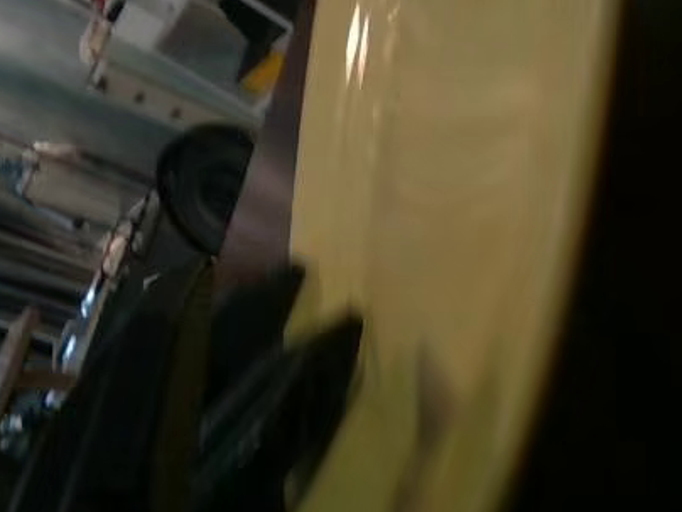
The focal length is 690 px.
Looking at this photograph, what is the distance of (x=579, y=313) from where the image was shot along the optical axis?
0.083 metres

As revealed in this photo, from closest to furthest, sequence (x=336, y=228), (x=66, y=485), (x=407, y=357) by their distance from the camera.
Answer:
1. (x=66, y=485)
2. (x=407, y=357)
3. (x=336, y=228)

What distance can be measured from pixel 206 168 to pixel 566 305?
1.191 metres

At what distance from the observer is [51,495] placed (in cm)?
6.5

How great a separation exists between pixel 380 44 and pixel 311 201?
5.5 cm

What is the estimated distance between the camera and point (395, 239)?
0.178 m

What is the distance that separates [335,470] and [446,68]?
0.103 metres

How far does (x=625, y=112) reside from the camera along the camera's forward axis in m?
0.100

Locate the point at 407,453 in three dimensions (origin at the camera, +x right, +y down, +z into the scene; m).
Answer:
(0.012, 0.036, 0.132)

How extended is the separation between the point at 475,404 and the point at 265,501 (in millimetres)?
72

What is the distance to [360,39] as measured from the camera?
0.223m

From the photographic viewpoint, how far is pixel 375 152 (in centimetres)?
20.5

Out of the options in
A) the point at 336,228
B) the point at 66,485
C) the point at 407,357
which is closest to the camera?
the point at 66,485

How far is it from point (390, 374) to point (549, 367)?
0.079m

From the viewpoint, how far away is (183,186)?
49.25 inches

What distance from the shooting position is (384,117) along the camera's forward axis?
0.676ft

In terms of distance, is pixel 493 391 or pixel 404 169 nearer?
pixel 493 391

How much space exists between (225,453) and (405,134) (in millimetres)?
97

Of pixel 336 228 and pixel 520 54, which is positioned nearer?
pixel 520 54

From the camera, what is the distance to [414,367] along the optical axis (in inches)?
5.72

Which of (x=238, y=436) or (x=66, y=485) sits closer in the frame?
(x=66, y=485)

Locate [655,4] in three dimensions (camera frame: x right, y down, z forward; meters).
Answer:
(0.046, -0.037, 0.100)

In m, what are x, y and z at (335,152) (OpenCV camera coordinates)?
(-0.002, -0.034, 0.222)
